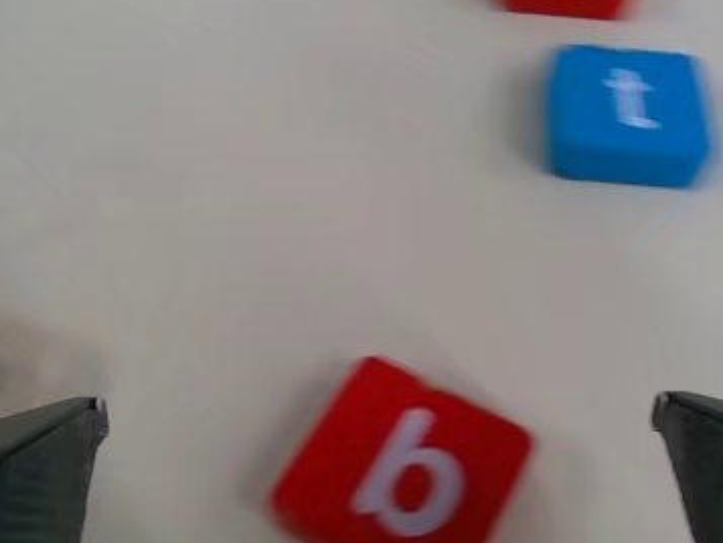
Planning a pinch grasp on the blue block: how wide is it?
32 mm
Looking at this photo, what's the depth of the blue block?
161 mm
